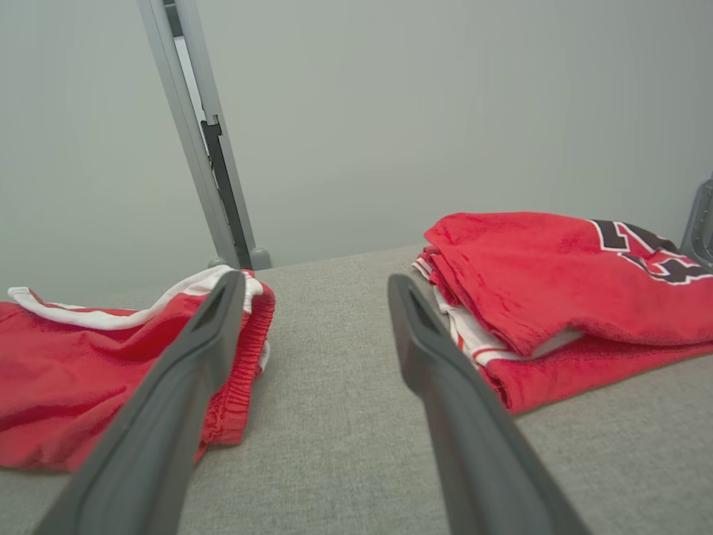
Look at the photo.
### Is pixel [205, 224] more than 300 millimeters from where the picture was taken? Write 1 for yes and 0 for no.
1

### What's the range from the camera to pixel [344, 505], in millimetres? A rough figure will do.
158 millimeters.

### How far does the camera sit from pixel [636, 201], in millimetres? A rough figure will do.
849 millimeters.

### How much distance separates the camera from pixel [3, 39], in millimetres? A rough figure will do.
518 millimeters.

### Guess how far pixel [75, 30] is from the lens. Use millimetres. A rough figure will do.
535 millimeters.

